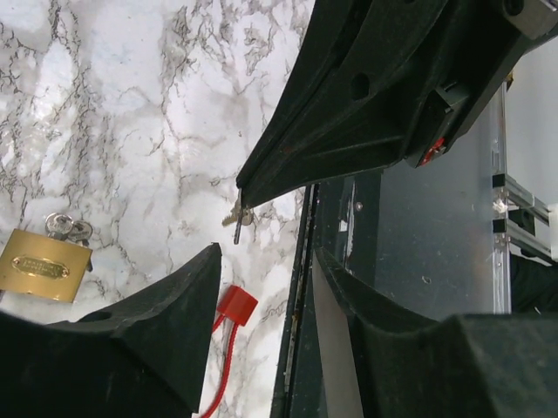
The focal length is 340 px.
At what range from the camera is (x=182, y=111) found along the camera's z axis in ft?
1.197

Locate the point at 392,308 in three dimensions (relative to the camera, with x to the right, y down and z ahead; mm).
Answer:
(27, 24, 84)

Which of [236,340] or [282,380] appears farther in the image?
[282,380]

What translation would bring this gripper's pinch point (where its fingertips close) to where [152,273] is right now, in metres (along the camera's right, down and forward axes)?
(-0.116, 0.038, 0.174)

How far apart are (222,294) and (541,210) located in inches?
36.28

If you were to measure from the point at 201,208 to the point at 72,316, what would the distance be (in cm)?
15.1

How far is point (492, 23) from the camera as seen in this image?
108 millimetres

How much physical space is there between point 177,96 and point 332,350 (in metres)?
0.344

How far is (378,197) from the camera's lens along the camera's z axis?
1.757ft

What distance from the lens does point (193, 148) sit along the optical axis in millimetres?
366

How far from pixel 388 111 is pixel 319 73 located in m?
0.039

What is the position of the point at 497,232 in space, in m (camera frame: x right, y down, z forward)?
(0.479, 0.042, 0.750)

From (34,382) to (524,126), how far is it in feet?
8.355

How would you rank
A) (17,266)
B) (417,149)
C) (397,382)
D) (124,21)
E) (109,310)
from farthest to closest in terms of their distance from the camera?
(124,21)
(17,266)
(417,149)
(109,310)
(397,382)

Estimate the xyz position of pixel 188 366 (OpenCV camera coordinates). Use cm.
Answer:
(-2.5, 4.1, 9.2)

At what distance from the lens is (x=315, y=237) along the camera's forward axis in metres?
0.451

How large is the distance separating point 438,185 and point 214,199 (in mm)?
461

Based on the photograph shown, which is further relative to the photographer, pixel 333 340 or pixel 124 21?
pixel 124 21

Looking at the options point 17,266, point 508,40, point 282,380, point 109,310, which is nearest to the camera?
point 109,310

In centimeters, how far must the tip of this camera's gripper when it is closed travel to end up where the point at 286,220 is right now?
27.6

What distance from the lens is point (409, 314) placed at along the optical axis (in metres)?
0.080

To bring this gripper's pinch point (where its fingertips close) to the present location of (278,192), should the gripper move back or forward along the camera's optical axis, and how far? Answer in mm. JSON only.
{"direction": "forward", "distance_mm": 21}

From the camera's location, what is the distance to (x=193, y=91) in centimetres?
37.6

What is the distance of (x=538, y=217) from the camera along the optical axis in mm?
901

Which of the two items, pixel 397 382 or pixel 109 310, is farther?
pixel 109 310

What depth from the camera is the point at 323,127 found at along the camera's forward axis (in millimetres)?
131

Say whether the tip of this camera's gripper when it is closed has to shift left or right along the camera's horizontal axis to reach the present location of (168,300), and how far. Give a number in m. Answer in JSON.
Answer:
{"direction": "left", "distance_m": 0.022}
